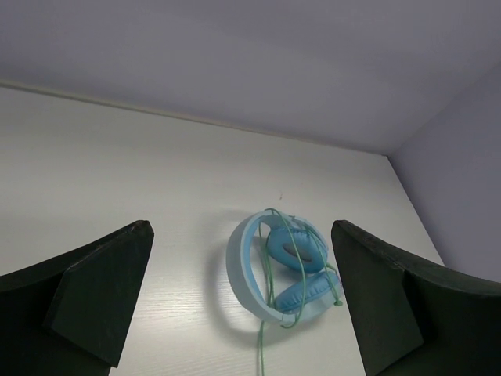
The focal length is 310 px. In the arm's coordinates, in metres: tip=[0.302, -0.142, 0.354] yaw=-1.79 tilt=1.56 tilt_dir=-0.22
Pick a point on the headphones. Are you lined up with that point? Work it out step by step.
Headphones: pixel (296, 244)
Where the gripper would land, going straight down: (140, 355)
Gap right in the image ≈ 0.210 m
Gap up in the image ≈ 0.175 m
Image right, in the arm's axes = (cos(yaw), sin(yaw)) = (cos(-1.79), sin(-1.79)) = (-0.217, -0.976)
Image up, in the arm's axes = (-sin(yaw), cos(yaw)) = (0.976, -0.217)
Move = gap right × image right + gap up × image up = 0.210 × (-0.217, -0.976) + 0.175 × (0.976, -0.217) = (0.125, -0.243) m
Target = tip + move = (0.302, -0.142) + (0.125, -0.243) = (0.427, -0.385) m
Length of the move = √(0.125² + (-0.243)²) = 0.273 m
Lined up (within 0.02 m)? 0.273 ≥ 0.02, so no
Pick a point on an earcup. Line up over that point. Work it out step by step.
Earcup: pixel (290, 299)
Where the gripper would land, going straight down: (140, 355)
Gap right in the image ≈ 0.197 m
Gap up in the image ≈ 0.083 m
Image right, in the arm's axes = (cos(yaw), sin(yaw)) = (cos(-1.79), sin(-1.79)) = (-0.217, -0.976)
Image up, in the arm's axes = (-sin(yaw), cos(yaw)) = (0.976, -0.217)
Move = gap right × image right + gap up × image up = 0.197 × (-0.217, -0.976) + 0.083 × (0.976, -0.217) = (0.038, -0.210) m
Target = tip + move = (0.302, -0.142) + (0.038, -0.210) = (0.340, -0.352) m
Length of the move = √(0.038² + (-0.210)²) = 0.213 m
Already lined up (within 0.02 m)? 0.213 ≥ 0.02, so no
